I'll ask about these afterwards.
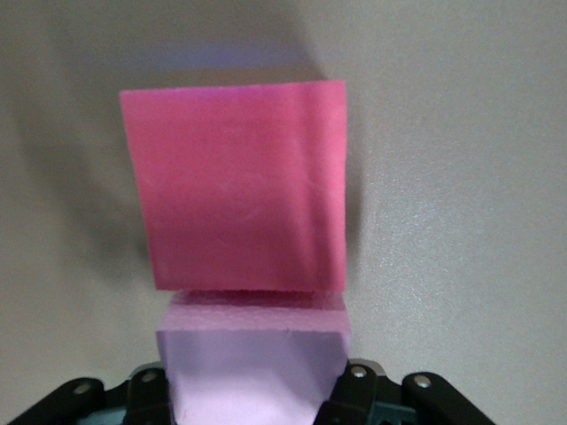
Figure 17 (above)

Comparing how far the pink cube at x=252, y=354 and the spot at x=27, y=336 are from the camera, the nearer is the pink cube at x=252, y=354.
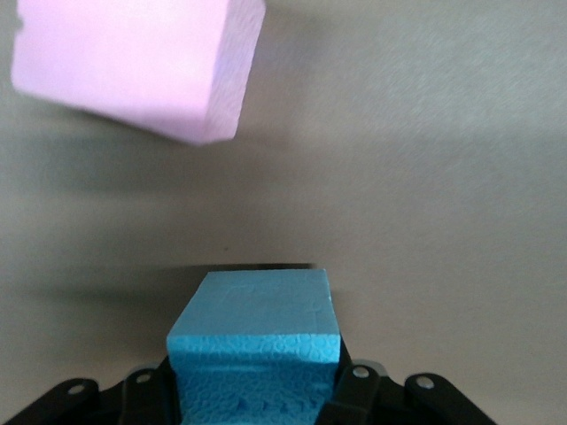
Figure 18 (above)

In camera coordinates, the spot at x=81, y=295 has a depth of 7.7 inches.
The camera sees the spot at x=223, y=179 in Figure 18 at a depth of 6.8 inches.
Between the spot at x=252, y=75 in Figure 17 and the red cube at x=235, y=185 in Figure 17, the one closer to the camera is the red cube at x=235, y=185 in Figure 17.
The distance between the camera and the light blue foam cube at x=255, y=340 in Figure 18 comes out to 4.4 inches.
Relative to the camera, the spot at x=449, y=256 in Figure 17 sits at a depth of 6.3 inches.
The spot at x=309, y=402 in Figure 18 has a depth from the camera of 4.5 inches.
